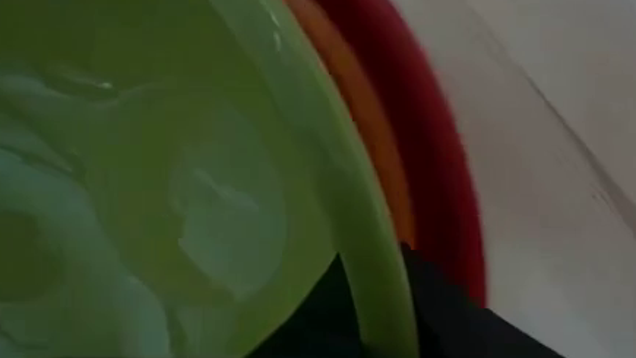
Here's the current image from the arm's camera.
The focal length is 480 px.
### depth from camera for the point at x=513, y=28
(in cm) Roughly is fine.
21 cm

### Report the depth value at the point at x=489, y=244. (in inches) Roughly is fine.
9 in

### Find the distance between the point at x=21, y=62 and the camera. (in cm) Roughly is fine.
14 cm

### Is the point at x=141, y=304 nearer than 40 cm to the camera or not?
yes

